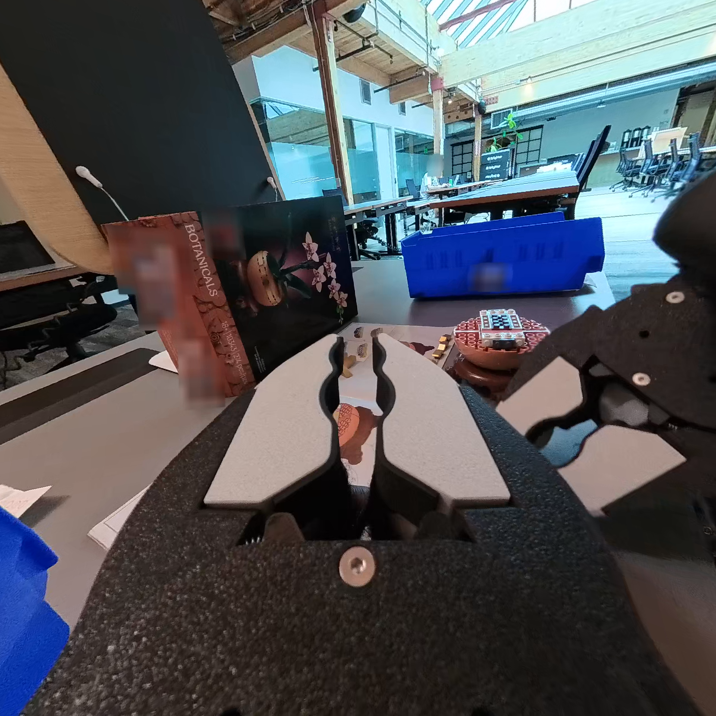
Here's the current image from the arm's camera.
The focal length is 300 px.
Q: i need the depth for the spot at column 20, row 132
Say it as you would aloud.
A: two hundred seventy-seven millimetres
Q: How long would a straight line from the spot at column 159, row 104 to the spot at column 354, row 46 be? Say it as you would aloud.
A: six thousand three hundred eighty-six millimetres
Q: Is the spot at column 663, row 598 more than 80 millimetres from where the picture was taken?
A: yes
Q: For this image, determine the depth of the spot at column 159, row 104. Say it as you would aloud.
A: three hundred seventy-two millimetres
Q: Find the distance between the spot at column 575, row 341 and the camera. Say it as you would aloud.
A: one hundred sixty-seven millimetres
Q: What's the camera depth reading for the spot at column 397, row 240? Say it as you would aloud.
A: four thousand seven hundred sixty millimetres
